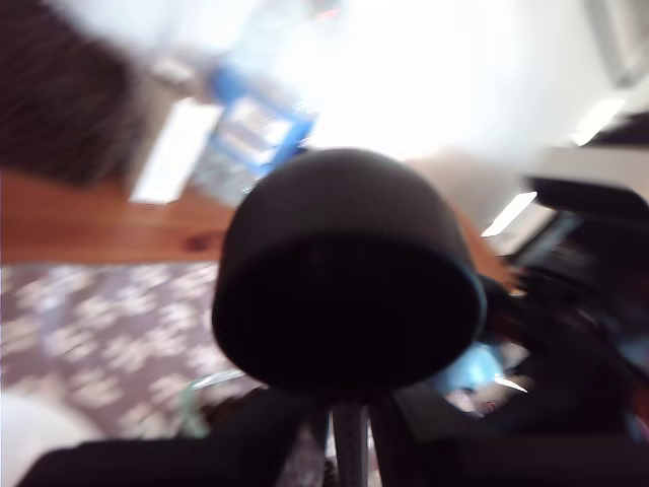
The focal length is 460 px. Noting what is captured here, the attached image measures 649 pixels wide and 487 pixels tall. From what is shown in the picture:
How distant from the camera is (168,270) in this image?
541 millimetres

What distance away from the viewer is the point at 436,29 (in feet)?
3.727

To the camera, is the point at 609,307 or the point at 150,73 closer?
the point at 609,307

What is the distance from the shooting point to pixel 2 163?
1.508ft

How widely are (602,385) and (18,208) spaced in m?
0.544

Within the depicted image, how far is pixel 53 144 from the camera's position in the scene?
0.482m

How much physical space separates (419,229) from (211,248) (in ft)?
1.973

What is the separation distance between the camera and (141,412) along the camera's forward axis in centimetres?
37.3

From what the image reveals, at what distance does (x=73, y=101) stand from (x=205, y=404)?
34.7 centimetres

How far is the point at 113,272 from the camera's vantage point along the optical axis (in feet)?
1.603

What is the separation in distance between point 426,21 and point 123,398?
3.486ft

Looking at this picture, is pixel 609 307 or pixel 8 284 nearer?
pixel 609 307

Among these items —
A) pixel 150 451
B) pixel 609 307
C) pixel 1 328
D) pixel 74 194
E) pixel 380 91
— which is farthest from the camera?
pixel 380 91

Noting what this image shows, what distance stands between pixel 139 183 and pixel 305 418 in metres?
0.549

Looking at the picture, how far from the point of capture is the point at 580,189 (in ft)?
0.730

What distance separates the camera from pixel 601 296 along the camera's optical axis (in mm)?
233

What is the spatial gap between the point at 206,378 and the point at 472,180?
53.71 inches

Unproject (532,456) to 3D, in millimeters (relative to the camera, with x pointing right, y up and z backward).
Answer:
(24, -24, -54)

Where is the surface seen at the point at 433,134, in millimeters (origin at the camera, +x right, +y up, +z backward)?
(296, 332, -1334)

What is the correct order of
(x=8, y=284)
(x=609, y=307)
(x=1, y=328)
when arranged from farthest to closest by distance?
(x=8, y=284) > (x=1, y=328) > (x=609, y=307)

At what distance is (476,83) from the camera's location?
133.4 cm

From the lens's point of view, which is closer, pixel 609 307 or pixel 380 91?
pixel 609 307

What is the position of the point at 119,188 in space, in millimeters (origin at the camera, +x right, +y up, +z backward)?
(-291, 83, -631)
